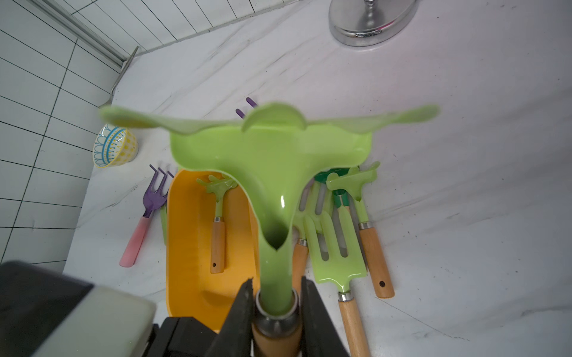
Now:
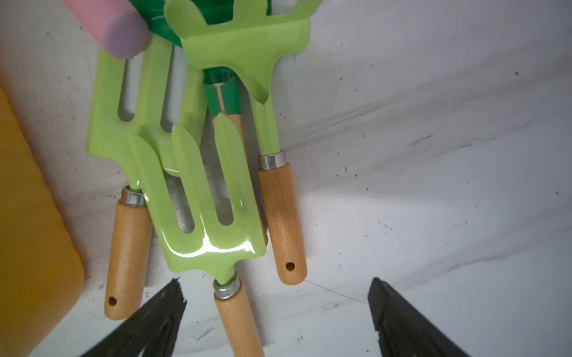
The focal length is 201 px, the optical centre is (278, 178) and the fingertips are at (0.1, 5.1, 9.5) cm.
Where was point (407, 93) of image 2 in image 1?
[435, 193]
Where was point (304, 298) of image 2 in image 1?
[398, 324]
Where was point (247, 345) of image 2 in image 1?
[359, 342]
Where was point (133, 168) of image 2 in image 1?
[303, 230]
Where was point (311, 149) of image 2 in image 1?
[386, 222]
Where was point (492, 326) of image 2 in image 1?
out of view
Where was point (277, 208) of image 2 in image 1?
[370, 248]
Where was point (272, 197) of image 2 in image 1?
[367, 242]
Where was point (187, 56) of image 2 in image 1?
[327, 186]
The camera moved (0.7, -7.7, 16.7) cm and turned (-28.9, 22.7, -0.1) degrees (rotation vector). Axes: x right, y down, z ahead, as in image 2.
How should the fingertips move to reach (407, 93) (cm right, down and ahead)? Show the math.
In image 1: (435, 193)
Lens distortion: small
With the camera's turn undone = (435, 193) rotated by (28.9, -22.7, 0.1) degrees = (340, 92)
Disparity in x = 340 - 407 = -67 px
Pixels from centre = 340 - 278 = 62 px
Depth = (focal length · move right - pixels from centre · move ahead) / disparity = (201 · 0.7 - 62 · 16.7) / (-67) = (140.7 - 1035.4) / (-67) = -894.7 / (-67) = 13.4 cm
Right of the camera ≈ 8.7 cm
Down from the camera ≈ -5.3 cm
From the fingertips = (right, down, depth) - fingertips = (8.7, -5.3, 13.4) - (0.1, 5.1, 9.5) = (8.6, -10.4, 3.9) cm
Would closing now pinch that exact spot? no
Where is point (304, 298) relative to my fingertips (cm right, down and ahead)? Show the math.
In image 1: (398, 324)
Lens distortion: small
With the camera's turn undone = (398, 324) rotated by (28.9, -22.7, 0.1) degrees = (294, 194)
Disparity in y = 194 - 298 = -104 px
Pixels from centre = 194 - 178 = 16 px
Depth = (focal length · move down - pixels from centre · move ahead) / disparity = (201 · (-7.7) - 16 · 16.7) / (-104) = (-1547.7 - 267.2) / (-104) = -1814.9 / (-104) = 17.5 cm
Right of the camera ≈ 2.2 cm
Down from the camera ≈ 9.8 cm
From the fingertips = (right, down, depth) - fingertips = (2.2, 9.8, 17.5) - (0.1, 5.1, 9.5) = (2.1, 4.7, 8.0) cm
Would closing now pinch that exact spot? no
